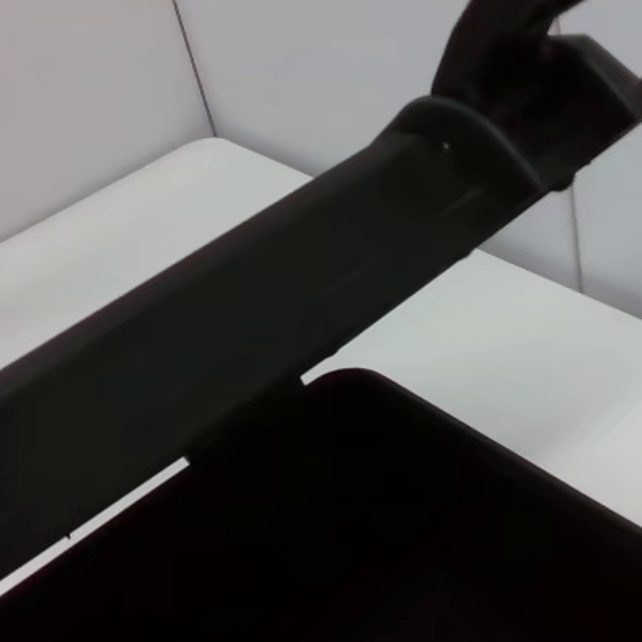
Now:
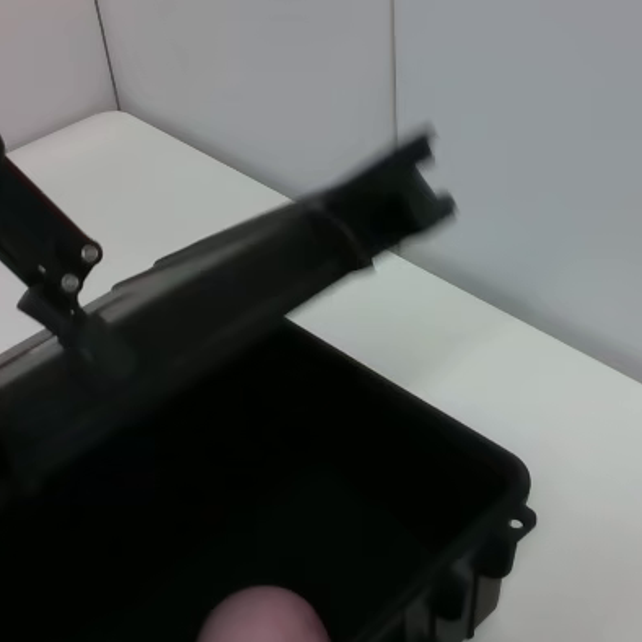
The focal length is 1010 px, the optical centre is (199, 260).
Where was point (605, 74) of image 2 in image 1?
out of view
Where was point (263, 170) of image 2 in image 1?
hidden
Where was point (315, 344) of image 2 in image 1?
[479, 449]
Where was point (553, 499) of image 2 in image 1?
out of view
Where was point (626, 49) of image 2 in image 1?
out of view
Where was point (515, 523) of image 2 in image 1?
out of view
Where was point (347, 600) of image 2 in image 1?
out of view
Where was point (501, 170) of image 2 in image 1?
out of view
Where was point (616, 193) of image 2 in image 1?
out of view
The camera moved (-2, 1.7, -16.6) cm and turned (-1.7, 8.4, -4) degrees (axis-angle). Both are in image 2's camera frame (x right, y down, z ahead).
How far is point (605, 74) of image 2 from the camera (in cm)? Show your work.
In image 1: out of view, so can't triangulate
Depth ≈ 53.5 cm
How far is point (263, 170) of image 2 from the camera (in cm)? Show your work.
In image 1: hidden, so can't triangulate
Depth ≈ 83.3 cm
